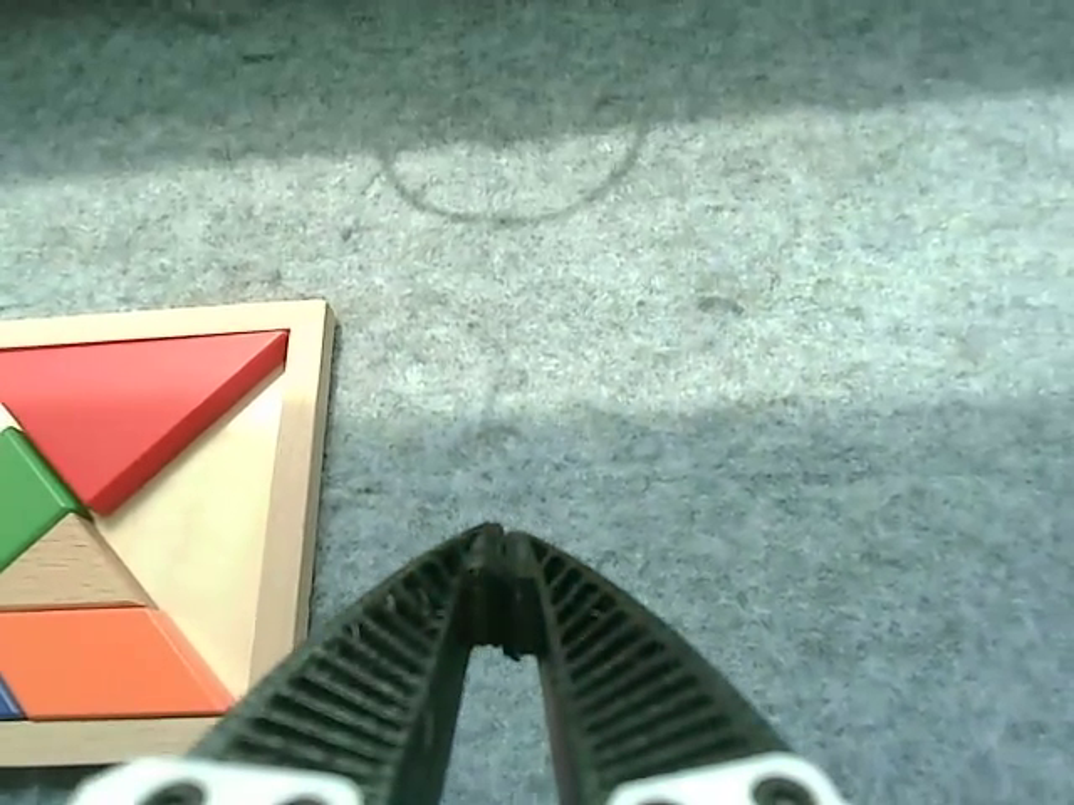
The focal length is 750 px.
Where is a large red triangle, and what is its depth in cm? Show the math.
Location: (109, 410)
Edge pixels: (141, 341), (151, 479)
Size in the image = √((151 − 141)² + (479 − 341)²) = 138 px
Actual size ≈ 4.1 cm
Distance from the camera = focal length × actual size / size in the image = 750 × 4.1 / 138 = 22.3 cm
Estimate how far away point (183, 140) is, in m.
0.263
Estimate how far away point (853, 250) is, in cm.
22.4
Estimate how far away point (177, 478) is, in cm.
20.7
